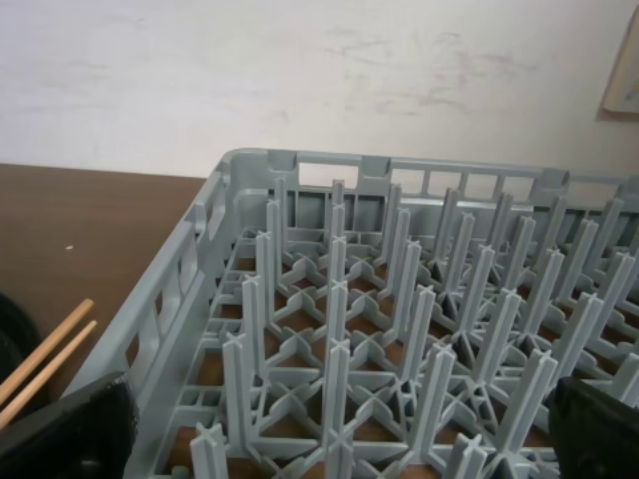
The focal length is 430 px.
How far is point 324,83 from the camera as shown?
22.48 inches

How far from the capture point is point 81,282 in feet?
1.345

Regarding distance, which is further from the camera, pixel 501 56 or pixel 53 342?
pixel 501 56

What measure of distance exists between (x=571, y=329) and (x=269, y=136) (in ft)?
1.487

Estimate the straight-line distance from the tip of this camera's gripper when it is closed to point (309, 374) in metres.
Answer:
0.210

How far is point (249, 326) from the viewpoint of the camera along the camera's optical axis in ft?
0.906

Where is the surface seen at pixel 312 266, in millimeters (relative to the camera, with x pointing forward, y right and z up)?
(405, -6, -25)

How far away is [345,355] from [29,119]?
61.1 cm

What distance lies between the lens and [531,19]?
529mm

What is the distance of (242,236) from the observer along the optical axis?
0.451 meters

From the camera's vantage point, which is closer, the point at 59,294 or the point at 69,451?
the point at 69,451

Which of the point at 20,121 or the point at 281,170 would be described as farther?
the point at 20,121

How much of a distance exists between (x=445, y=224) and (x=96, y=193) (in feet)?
1.458

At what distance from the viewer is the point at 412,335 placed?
0.282 m

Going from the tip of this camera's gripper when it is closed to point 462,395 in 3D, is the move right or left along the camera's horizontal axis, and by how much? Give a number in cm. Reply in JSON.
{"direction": "right", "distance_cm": 9.3}

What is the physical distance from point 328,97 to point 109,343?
18.02 inches

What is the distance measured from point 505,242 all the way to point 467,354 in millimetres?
179

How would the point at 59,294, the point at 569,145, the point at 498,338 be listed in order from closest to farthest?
the point at 498,338 < the point at 59,294 < the point at 569,145

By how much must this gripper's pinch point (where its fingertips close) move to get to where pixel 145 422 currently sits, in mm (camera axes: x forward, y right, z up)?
(133, -94, -60)

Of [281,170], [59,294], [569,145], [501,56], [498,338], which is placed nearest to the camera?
[498,338]

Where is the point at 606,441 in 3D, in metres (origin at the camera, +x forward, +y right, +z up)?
(0.073, 0.051, -0.036)

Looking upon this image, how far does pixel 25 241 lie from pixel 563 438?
52.3cm

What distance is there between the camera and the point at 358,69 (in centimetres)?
56.2

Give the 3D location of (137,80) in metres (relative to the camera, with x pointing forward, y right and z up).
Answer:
(0.579, -0.239, 0.210)

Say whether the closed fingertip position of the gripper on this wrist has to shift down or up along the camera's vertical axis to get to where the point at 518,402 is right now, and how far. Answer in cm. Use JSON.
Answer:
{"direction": "down", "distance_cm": 5.8}

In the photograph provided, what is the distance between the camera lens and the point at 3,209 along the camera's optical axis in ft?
1.721

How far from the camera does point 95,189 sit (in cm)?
58.5
